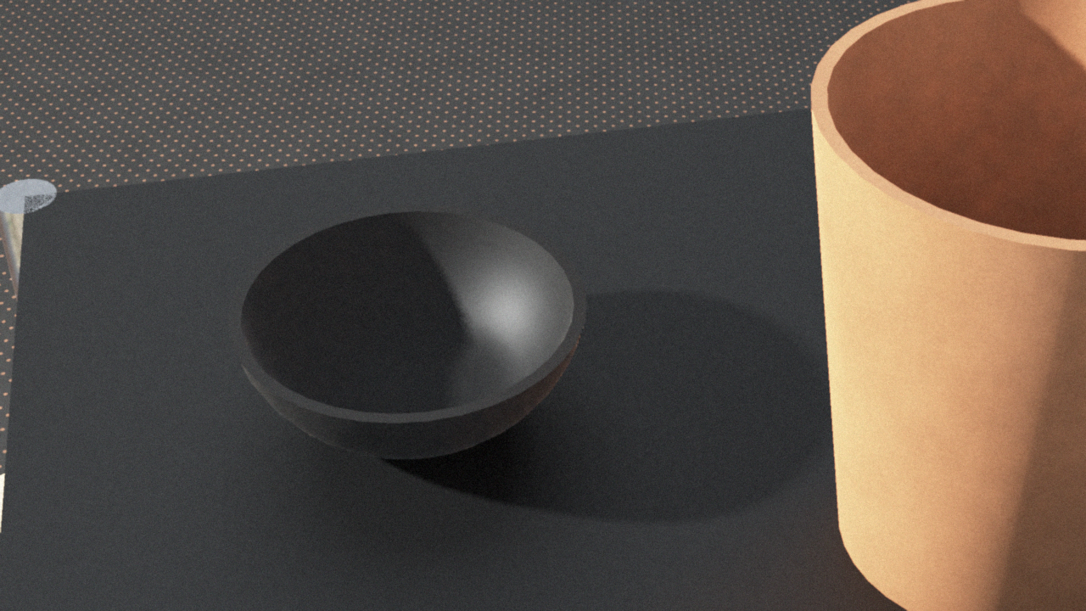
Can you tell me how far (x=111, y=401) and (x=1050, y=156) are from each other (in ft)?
0.728

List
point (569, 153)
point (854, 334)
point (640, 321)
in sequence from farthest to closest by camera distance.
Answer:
point (569, 153)
point (640, 321)
point (854, 334)

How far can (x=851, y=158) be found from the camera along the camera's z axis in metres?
0.323

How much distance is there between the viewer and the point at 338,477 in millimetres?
416

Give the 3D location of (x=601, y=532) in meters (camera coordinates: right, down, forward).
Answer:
(0.013, 0.049, 0.401)

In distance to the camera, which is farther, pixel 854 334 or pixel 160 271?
pixel 160 271

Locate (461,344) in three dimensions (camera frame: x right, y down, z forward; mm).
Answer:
(-20, 9, 447)

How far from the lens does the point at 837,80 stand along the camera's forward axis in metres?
0.352

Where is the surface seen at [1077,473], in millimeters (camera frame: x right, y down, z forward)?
(98, 31, 339)

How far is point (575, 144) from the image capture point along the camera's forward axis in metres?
0.526

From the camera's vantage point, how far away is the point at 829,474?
41.4 centimetres

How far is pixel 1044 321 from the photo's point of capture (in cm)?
31.2

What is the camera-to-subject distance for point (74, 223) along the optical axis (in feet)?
1.634

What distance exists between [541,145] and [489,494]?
14.5 cm

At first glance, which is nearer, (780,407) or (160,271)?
(780,407)

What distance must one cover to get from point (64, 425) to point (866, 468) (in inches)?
7.42

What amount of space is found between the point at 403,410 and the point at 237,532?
1.96 inches

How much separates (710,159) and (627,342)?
8.6 centimetres

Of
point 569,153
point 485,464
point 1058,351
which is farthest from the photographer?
point 569,153

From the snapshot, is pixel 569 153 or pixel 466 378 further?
pixel 569 153

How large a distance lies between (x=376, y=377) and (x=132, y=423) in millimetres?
58

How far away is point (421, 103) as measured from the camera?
2514mm

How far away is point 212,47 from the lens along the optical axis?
2648 mm
